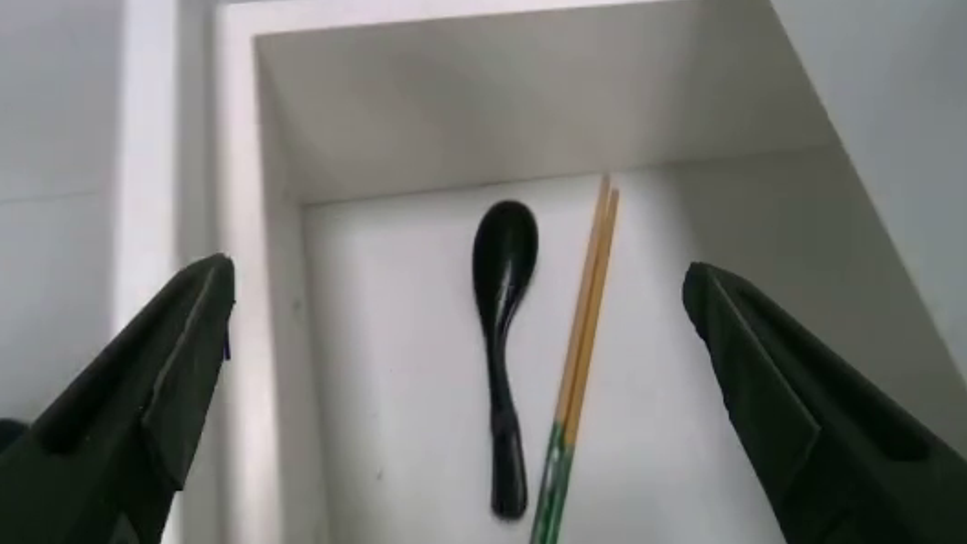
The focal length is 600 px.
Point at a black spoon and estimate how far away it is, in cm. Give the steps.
Position in the image: (502, 330)
Opposite edges: (505, 200), (505, 519)
Apparent size = 519 - 200 = 319 px
True size: about 17.5 cm
Depth = focal length * true size / apparent size = 600 * 17.5 / 319 = 32.9 cm
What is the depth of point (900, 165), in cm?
15.0
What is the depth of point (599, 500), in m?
0.307
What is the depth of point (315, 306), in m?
0.340
